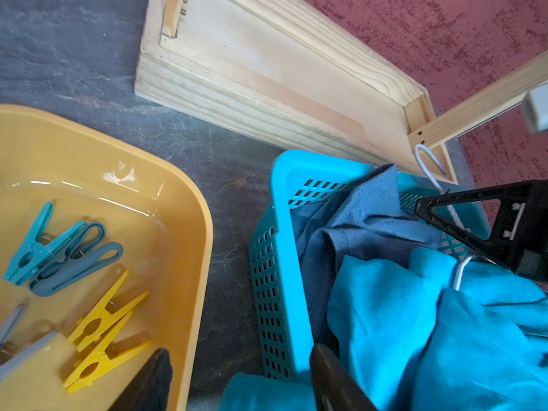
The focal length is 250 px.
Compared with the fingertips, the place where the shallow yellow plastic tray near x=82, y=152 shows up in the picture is higher.
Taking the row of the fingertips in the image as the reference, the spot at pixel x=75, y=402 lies below it.
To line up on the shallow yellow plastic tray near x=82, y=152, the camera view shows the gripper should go up.
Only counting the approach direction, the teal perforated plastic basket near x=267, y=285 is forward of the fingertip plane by 9.8 cm.
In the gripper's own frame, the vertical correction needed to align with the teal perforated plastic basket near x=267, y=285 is 5.1 cm down.
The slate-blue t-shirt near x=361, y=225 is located 17.4 cm from the end effector's fingertips.
